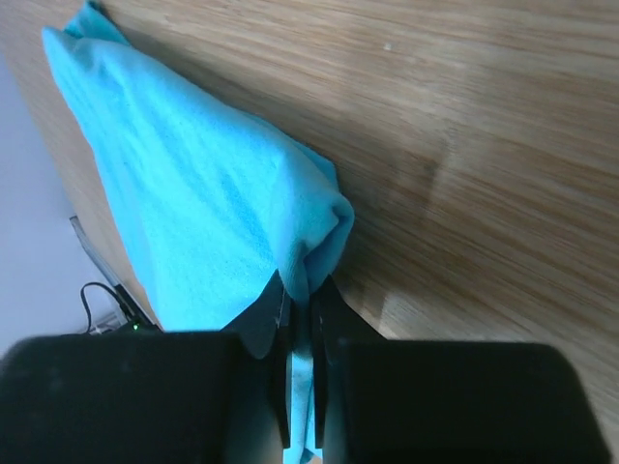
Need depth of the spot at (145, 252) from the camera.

0.249 meters

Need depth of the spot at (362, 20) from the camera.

0.092 meters

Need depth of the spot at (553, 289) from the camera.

0.087 meters

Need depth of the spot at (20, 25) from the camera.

0.342 meters

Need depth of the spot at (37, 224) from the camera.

0.697 meters

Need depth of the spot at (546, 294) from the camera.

0.089 meters

